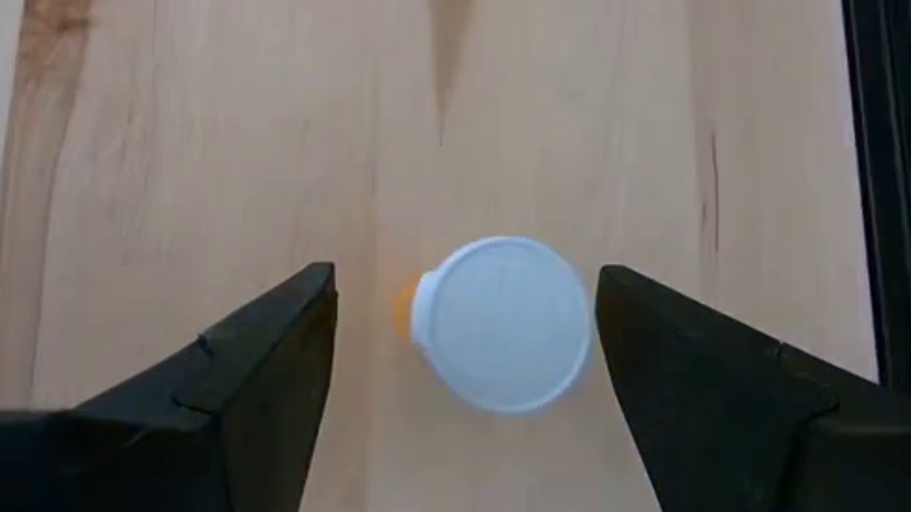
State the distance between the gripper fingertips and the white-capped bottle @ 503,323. It measures 1.9 cm.
